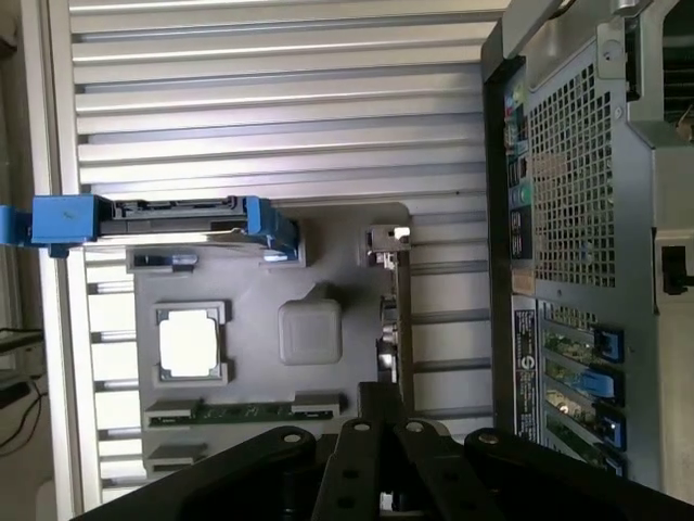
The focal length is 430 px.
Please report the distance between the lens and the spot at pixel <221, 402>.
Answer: About 33.4 cm
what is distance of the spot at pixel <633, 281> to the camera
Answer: About 18.5 cm
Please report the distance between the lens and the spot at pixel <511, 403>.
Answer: About 32.8 cm
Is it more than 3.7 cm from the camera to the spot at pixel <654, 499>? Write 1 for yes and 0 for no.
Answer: 1
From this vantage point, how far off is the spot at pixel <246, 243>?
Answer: About 20.7 cm
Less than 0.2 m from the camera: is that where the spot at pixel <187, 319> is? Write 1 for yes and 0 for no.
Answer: 0
